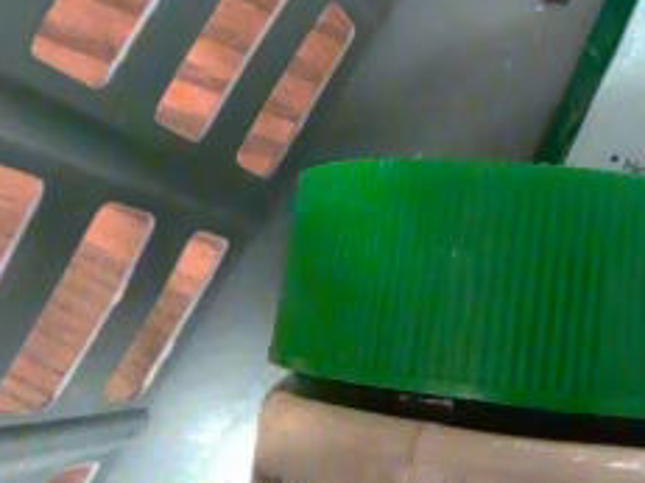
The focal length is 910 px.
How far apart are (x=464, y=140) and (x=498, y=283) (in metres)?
0.081

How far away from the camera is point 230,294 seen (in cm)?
14.9

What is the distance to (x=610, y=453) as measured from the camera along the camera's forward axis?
0.071m

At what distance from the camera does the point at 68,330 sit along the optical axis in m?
0.113

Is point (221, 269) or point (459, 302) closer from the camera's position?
point (459, 302)

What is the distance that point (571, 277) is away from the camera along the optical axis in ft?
0.236

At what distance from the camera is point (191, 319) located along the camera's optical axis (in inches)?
5.56

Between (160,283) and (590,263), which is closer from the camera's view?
(590,263)

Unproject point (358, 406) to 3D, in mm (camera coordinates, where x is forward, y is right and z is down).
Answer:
(83, 4, 15)

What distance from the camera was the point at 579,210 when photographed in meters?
0.072

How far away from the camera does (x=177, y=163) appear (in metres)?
0.115

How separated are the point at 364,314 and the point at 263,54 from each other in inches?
1.99

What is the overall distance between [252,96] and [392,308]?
0.053 m

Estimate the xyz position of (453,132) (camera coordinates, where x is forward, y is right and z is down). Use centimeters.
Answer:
(15.2, 2.2, -1.8)

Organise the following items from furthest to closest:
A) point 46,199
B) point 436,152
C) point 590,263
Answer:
point 436,152 > point 46,199 > point 590,263

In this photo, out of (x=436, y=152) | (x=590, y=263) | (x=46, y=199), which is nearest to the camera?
(x=590, y=263)

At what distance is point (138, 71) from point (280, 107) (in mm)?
34

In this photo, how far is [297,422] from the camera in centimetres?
8.4

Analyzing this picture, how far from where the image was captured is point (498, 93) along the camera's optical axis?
15.1 centimetres

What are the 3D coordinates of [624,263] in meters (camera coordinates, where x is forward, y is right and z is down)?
(0.071, 0.025, 0.002)

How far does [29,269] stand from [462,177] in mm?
48

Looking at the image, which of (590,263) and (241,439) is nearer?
(590,263)
